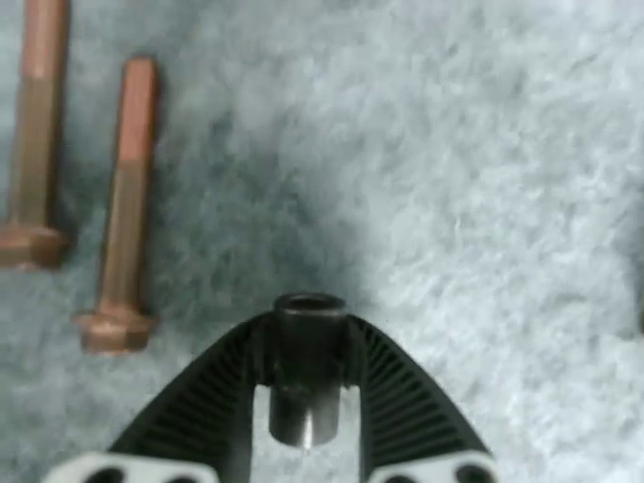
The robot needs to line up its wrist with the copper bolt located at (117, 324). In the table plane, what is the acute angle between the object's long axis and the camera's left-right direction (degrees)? 90°
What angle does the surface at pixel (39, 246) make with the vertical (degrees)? 44°
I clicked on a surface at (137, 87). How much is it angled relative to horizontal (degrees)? 3°
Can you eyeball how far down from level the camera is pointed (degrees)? 83°
